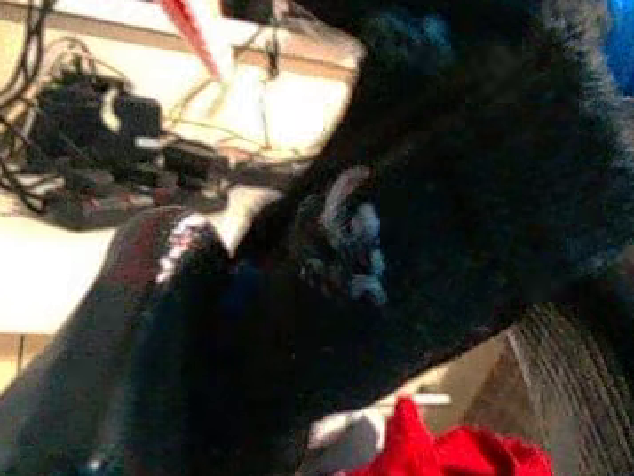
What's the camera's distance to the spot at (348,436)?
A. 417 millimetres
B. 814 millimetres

A. 417 millimetres

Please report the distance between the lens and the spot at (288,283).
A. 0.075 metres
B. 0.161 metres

A. 0.075 metres

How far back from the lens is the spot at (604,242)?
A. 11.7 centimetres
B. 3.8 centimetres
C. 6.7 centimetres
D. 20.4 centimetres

C. 6.7 centimetres

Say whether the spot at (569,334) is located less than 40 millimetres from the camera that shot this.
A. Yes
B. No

B. No

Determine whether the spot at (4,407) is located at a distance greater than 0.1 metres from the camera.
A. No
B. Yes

A. No

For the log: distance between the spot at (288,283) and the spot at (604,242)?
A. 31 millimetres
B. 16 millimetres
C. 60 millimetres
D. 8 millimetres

A. 31 millimetres

